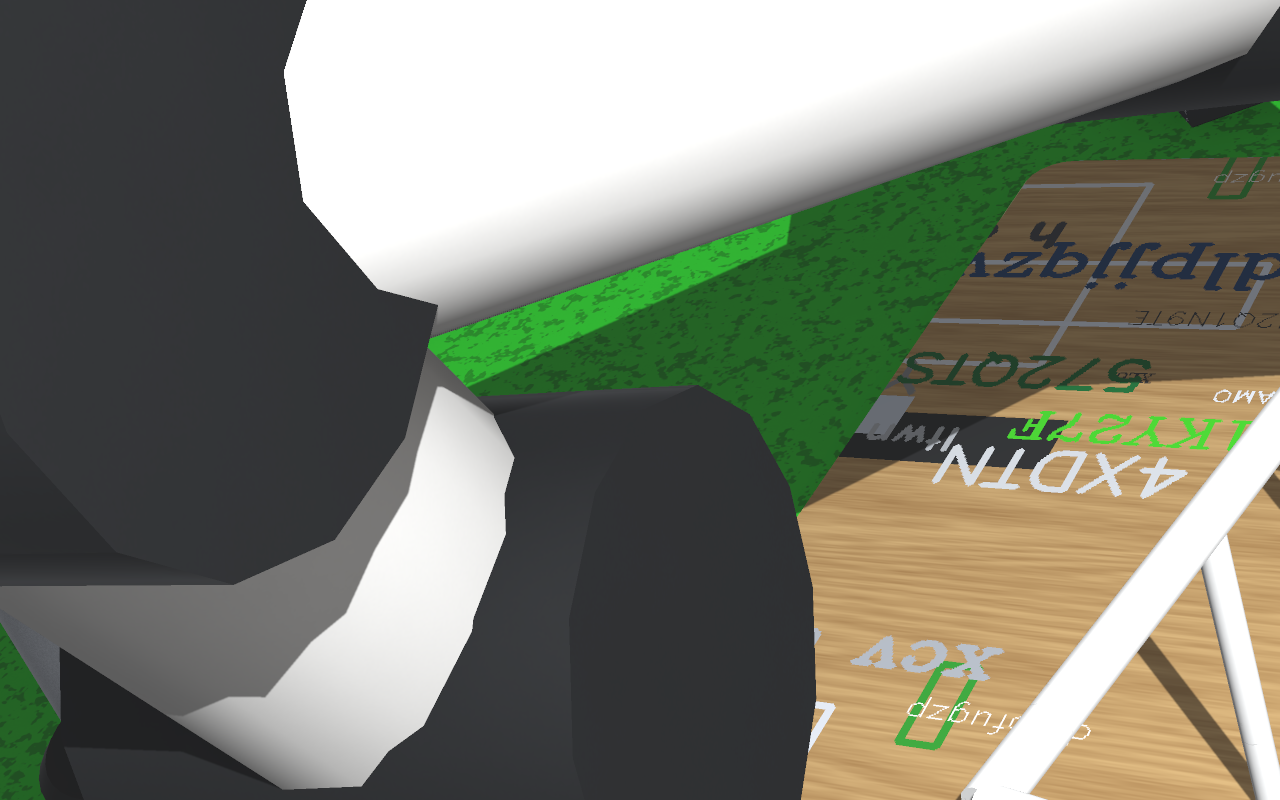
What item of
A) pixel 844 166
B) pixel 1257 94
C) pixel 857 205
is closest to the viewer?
pixel 844 166

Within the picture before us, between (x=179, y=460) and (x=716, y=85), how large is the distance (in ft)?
0.355

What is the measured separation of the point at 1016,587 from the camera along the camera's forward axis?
2.106 ft

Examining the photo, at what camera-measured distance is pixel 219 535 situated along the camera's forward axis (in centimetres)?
28.5

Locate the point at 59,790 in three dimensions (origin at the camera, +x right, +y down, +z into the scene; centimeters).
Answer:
(-17.4, 11.7, 65.5)

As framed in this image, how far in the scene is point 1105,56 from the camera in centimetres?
39.0

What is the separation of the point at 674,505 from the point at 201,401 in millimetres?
134

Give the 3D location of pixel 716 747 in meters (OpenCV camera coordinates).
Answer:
(0.014, 0.065, 0.410)

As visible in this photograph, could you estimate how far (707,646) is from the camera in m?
0.409

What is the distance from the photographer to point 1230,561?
0.309 m

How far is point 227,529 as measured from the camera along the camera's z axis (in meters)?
0.286

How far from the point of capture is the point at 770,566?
1.428 feet

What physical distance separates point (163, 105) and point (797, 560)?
0.671 feet

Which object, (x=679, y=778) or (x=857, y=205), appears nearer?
(x=679, y=778)

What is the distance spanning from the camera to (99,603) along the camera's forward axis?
1.078ft

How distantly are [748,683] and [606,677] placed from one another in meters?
0.057

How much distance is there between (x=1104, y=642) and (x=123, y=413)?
0.129m

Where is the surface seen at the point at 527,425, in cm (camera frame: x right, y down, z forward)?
(-2.0, 0.5, 39.8)

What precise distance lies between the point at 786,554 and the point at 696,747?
5.5cm

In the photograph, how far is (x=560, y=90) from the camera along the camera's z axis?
12.75 inches

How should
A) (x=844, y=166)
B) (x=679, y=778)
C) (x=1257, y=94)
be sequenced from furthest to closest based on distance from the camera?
1. (x=1257, y=94)
2. (x=679, y=778)
3. (x=844, y=166)

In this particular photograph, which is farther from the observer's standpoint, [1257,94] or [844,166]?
[1257,94]

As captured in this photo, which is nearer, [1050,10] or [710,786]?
[1050,10]
